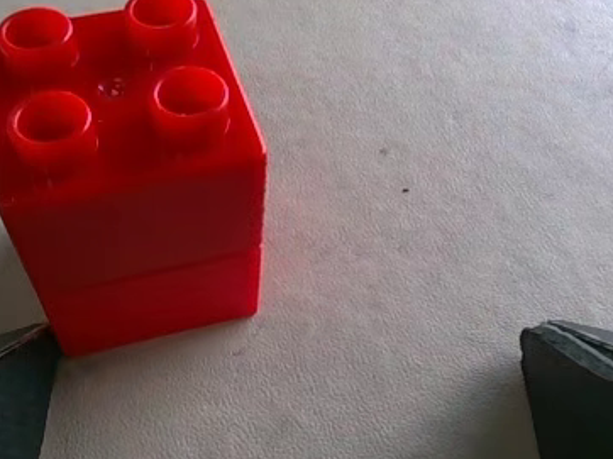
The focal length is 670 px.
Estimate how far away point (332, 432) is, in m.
0.096
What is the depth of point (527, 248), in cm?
11.3
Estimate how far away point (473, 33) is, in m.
0.144
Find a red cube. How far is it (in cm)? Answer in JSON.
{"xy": [129, 151], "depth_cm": 7.9}
